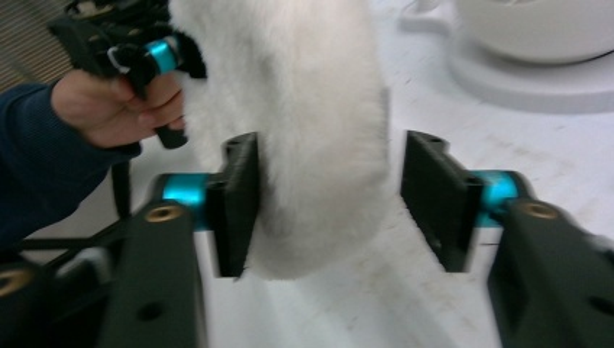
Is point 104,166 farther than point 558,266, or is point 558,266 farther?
point 104,166

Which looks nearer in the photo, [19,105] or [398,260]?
[398,260]

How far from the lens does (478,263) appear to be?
0.150m

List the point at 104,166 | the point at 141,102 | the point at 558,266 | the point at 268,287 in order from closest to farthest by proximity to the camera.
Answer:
the point at 558,266 < the point at 268,287 < the point at 141,102 < the point at 104,166

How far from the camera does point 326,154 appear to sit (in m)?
0.098

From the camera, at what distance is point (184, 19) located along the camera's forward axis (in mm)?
147

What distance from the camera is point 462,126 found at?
21.5 cm

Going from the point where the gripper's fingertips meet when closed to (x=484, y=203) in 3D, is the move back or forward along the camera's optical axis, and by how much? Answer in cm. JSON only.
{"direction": "back", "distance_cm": 3.3}

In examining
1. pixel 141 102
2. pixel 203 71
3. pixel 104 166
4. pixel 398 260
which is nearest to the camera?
pixel 203 71

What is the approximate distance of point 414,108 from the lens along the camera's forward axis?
24.9 centimetres

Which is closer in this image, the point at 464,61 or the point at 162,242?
the point at 162,242

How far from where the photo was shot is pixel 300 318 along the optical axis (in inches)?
6.64

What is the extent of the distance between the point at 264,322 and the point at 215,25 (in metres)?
0.152

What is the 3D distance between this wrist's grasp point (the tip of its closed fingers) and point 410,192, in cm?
2.8

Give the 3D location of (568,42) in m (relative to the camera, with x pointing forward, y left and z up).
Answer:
(0.175, -0.147, 0.074)

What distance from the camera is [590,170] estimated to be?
0.523 feet

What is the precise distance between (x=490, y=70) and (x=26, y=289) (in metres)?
0.264

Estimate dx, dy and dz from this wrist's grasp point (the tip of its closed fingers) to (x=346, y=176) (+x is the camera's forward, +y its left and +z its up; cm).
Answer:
(-1.4, -0.4, 0.8)

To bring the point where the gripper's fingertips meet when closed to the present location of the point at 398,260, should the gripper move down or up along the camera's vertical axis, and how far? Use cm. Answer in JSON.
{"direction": "down", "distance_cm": 3.8}

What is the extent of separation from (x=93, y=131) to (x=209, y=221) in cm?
22.8

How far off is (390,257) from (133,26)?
215 mm

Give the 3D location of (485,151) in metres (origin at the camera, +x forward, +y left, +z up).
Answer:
(0.193, -0.111, 0.014)

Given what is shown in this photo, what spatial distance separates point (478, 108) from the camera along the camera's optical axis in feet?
0.722

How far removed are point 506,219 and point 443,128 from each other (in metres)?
0.162

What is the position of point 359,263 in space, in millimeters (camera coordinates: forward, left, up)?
(177, -30, -50)

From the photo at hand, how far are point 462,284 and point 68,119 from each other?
11.24 inches

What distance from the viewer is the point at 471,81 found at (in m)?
0.228
